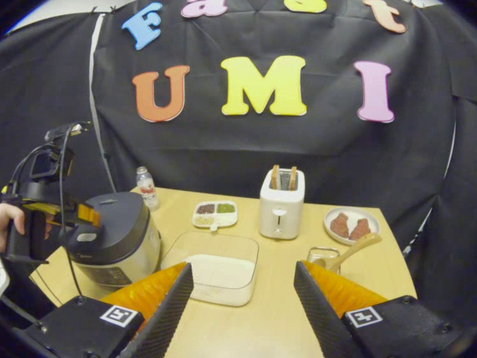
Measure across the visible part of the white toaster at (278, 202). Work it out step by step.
Real size ≈ 11.8 cm
Edges: (259, 201), (302, 205)
Apparent size = sqrt((302 - 259)^2 + (205 - 201)^2) = 43 px
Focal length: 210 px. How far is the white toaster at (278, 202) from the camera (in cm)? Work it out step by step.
Depth = focal length * real size / apparent size = 210 * 11.8 / 43 = 57.6 cm
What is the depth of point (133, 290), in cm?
9.2
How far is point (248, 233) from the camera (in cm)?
64.2
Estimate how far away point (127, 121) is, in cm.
84.2
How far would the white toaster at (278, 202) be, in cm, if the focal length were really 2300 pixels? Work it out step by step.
Depth = focal length * real size / apparent size = 2300 * 11.8 / 43 = 631.2 cm
